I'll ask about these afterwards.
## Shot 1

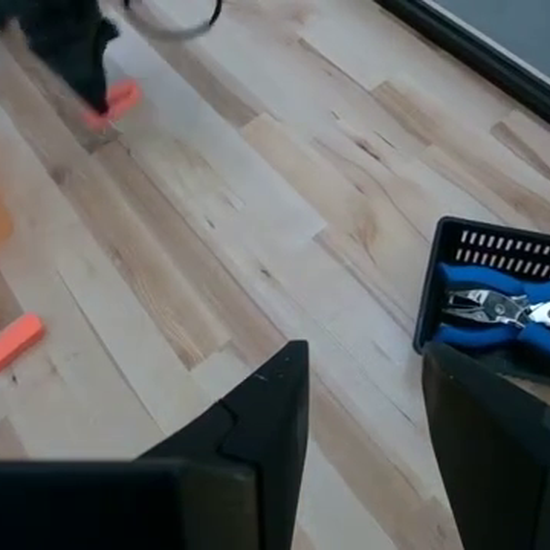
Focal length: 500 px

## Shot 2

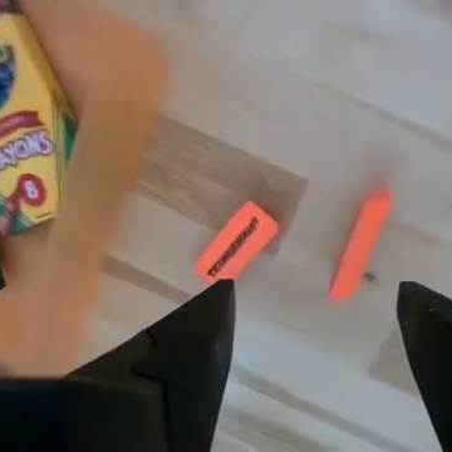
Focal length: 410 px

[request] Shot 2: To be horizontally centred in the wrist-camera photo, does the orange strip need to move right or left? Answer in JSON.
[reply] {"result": "left"}
